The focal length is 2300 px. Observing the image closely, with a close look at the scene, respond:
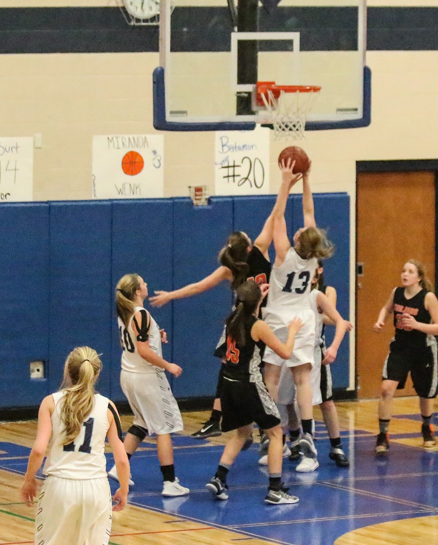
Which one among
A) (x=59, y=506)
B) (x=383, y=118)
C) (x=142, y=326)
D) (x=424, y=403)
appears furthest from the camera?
(x=383, y=118)

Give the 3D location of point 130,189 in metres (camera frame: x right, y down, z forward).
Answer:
(-0.99, -0.92, 25.64)

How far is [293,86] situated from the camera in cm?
1953

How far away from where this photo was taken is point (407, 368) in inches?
834

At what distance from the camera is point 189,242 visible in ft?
82.4

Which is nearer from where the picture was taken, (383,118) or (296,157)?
(296,157)

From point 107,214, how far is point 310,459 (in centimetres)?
561

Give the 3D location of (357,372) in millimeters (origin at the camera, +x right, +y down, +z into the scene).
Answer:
(1645, 1185, 27257)

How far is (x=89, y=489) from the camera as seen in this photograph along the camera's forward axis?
11518 millimetres

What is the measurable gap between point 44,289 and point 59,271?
0.25m

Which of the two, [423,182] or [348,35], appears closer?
[348,35]

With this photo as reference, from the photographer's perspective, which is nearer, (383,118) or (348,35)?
(348,35)

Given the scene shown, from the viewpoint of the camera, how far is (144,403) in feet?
58.0

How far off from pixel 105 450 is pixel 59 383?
10.0ft

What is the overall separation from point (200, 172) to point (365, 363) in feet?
10.8

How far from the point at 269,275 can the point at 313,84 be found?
1679 millimetres

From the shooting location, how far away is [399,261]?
27519mm

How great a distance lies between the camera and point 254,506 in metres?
17.2

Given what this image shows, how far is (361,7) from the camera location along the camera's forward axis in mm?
20041

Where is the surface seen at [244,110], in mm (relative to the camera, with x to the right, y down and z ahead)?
(213, -1364, 19277)

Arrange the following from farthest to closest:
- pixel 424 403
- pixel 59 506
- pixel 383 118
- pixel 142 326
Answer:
pixel 383 118 → pixel 424 403 → pixel 142 326 → pixel 59 506

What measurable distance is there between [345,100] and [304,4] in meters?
1.07

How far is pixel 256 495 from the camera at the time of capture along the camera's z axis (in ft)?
58.9
